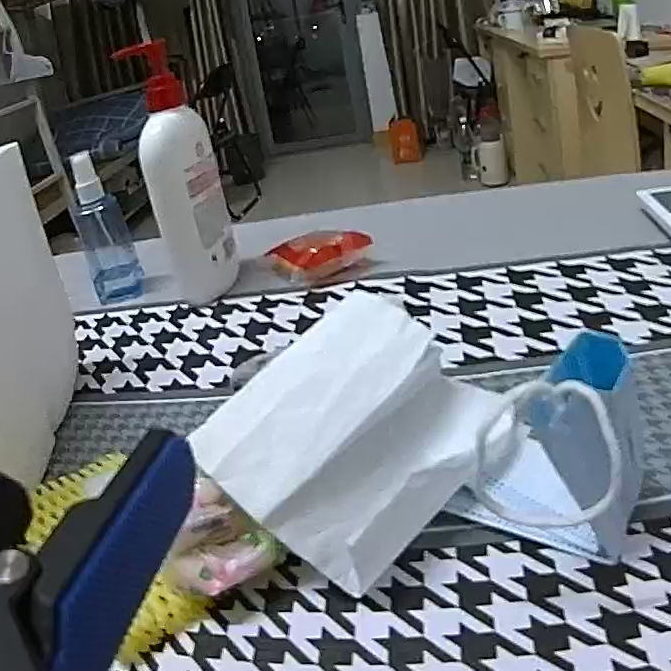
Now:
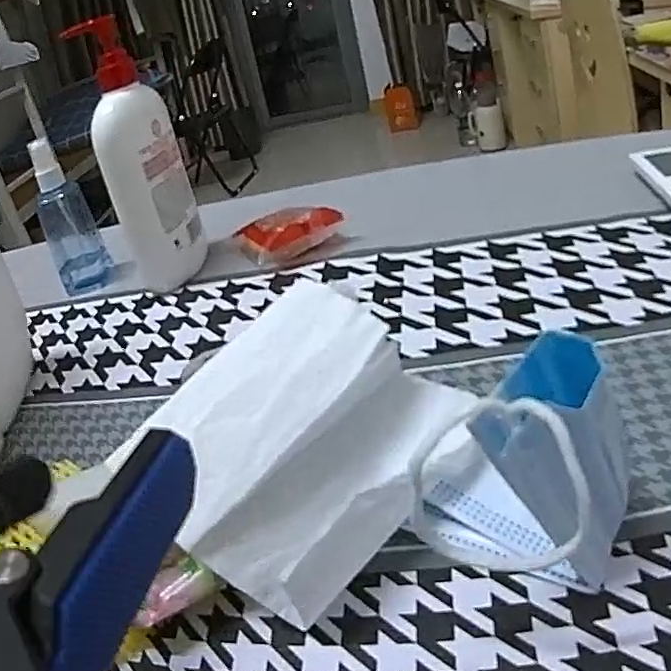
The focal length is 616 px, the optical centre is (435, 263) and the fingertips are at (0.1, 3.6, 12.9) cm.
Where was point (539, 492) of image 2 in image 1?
[572, 466]
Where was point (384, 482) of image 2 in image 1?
[432, 465]
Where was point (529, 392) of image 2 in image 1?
[570, 377]
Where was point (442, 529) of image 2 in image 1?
[479, 510]
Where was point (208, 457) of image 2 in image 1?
[276, 441]
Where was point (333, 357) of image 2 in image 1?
[388, 358]
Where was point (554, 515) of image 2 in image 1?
[583, 487]
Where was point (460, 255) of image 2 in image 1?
[482, 279]
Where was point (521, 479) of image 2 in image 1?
[560, 452]
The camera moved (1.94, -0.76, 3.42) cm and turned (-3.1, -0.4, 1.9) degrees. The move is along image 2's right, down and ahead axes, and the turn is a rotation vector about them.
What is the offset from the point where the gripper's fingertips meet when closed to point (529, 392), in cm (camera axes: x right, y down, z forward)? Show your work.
Match in image 1: (570, 377)
Lens distortion: small
Corrected for the turn = (570, 377) rotated by (3.1, 0.4, -1.9) degrees = (577, 338)
Parallax in y = 338 - 392 = -54 px
Pixels from centre = 338 - 263 = 75 px
Depth = (focal length * move down - pixels from centre * move ahead) / parallax = (616 * (-0.76) - 75 * 3.42) / (-54) = (-468.16 - 256.5) / (-54) = -724.66 / (-54) = 13.4 cm
Right of the camera = (x - centre x) * depth / focal length = (529 - 435) * 13.4 / 616 = 2.0 cm
Down from the camera = (y - centre y) * depth / focal length = (392 - 263) * 13.4 / 616 = 2.8 cm
From the fingertips = (right, down, depth) - fingertips = (2.0, 2.8, 13.4) - (0.1, 3.6, 12.9) = (1.9, -0.8, 0.5) cm
Would the fingertips close on that exact spot? maybe
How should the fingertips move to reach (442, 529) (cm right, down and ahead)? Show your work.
Match in image 1: (479, 510)
Lens distortion: large, but it has little effect on this depth
Corrected for the turn = (479, 510) rotated by (3.1, 0.4, -1.9) degrees = (490, 471)
Parallax in y = 471 - 529 = -58 px
Pixels from centre = 471 - 263 = 208 px
Depth = (focal length * move down - pixels from centre * move ahead) / parallax = (616 * (-0.76) - 208 * 3.42) / (-58) = (-468.16 - 711.36) / (-58) = -1179.52 / (-58) = 20.3 cm
Right of the camera ~ 0.2 cm
Down from the camera ~ 9.4 cm
From the fingertips = (right, down, depth) - fingertips = (0.2, 9.4, 20.3) - (0.1, 3.6, 12.9) = (0.1, 5.8, 7.4) cm
Would the fingertips close on that exact spot? no
